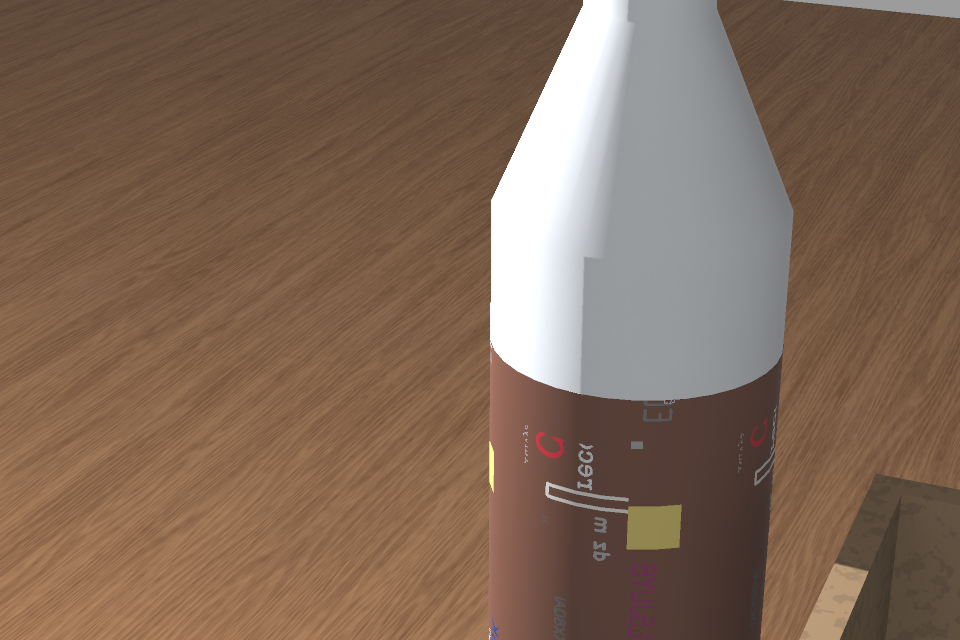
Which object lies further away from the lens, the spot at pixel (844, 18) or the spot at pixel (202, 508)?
The spot at pixel (844, 18)

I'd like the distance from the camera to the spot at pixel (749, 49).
4.44 m

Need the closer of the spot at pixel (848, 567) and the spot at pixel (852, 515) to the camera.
The spot at pixel (848, 567)

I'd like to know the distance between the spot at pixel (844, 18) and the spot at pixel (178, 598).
3.13 m

